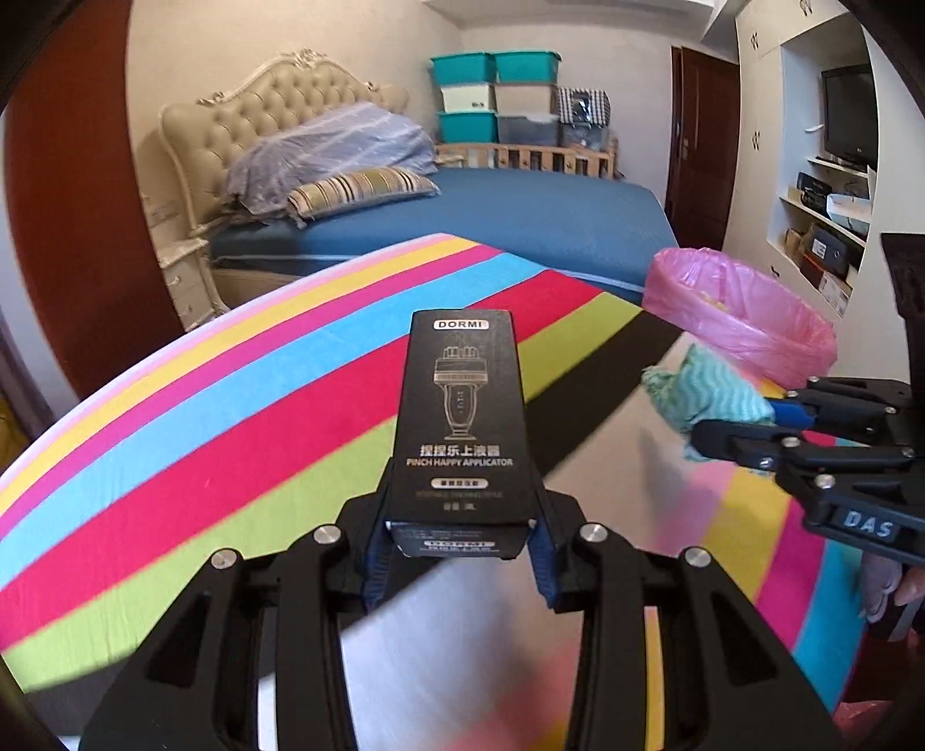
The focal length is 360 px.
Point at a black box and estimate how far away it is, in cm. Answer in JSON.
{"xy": [461, 489], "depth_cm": 8.7}
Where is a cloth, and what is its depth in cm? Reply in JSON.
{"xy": [708, 389], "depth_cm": 12.2}
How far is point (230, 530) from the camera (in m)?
0.14
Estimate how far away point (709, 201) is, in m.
2.62
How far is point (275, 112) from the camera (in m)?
1.36
